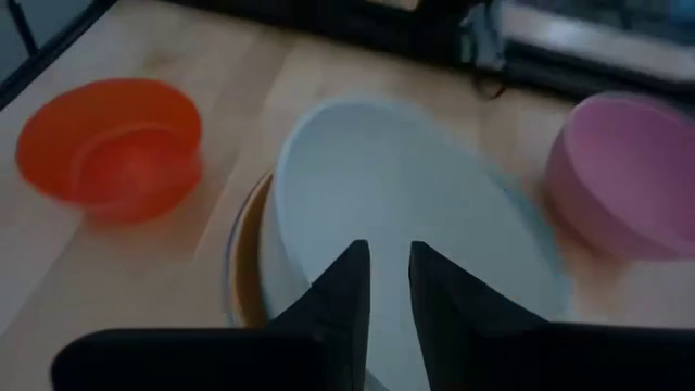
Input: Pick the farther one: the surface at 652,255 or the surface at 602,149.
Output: The surface at 602,149.
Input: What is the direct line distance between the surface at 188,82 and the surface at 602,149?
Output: 40.8 centimeters.
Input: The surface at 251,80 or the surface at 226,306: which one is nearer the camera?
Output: The surface at 226,306.
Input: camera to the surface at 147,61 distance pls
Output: 35.9 centimeters.
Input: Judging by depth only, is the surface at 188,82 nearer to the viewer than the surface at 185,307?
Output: No.
